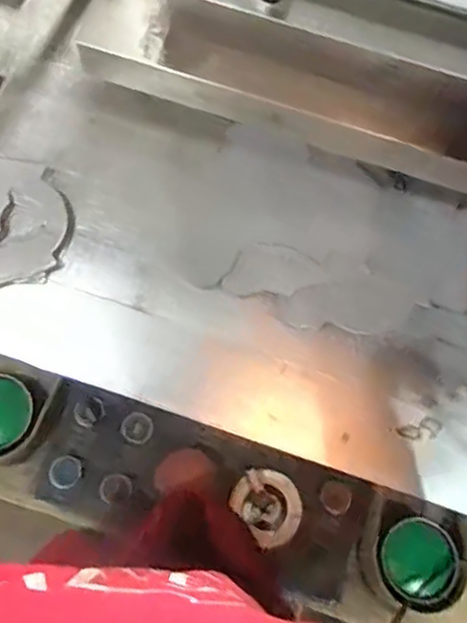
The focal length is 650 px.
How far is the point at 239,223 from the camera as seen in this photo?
57.5 cm

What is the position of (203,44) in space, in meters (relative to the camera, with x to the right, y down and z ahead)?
(-0.021, -0.191, 0.457)

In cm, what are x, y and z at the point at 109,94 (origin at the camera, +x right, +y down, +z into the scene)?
(-11.3, -19.7, 57.8)

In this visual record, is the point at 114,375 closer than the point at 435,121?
No

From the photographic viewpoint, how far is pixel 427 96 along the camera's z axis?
44.6 cm

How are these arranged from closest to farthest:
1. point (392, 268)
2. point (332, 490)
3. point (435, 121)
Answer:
point (435, 121) < point (392, 268) < point (332, 490)

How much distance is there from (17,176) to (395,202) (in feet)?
1.09

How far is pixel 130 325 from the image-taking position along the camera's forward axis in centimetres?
57.9

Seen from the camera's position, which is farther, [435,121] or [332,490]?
[332,490]

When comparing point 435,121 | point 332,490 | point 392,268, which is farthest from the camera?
point 332,490

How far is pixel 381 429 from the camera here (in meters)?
0.58

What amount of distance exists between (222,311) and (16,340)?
0.18m

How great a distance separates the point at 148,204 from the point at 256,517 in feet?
0.99

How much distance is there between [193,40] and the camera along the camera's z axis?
45.5 centimetres

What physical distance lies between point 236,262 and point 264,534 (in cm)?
25.1

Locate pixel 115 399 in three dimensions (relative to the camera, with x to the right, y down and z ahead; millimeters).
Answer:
(-115, 85, 632)

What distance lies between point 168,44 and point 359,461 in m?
0.37

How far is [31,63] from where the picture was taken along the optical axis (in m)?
0.60

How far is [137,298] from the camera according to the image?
22.77 inches

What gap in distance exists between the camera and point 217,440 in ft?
2.10

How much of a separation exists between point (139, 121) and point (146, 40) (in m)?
0.12

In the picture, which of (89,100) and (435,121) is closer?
(435,121)

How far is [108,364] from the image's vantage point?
0.58 meters
